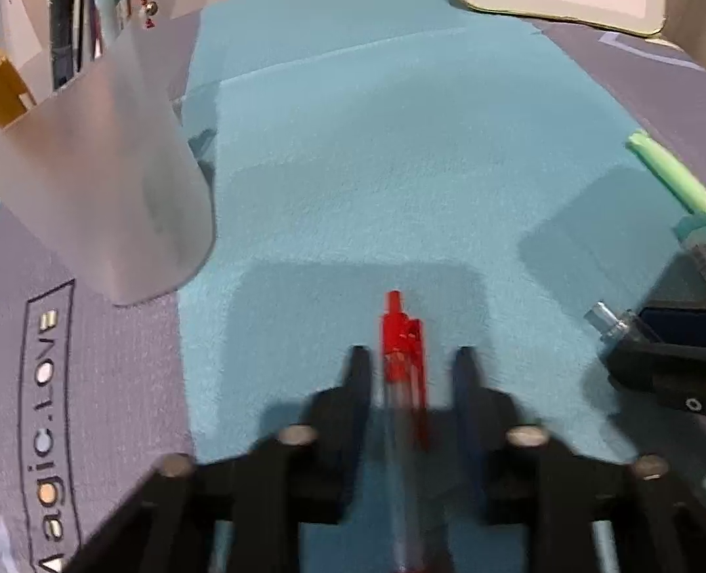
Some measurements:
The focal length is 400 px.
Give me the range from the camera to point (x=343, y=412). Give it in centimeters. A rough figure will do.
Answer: 9
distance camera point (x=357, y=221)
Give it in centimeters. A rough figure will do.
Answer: 16
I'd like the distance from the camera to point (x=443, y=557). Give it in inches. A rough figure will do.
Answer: 4
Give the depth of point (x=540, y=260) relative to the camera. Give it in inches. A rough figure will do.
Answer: 6
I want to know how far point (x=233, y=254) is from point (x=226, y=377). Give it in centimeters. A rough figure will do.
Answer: 5
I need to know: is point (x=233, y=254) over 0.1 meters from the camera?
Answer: Yes
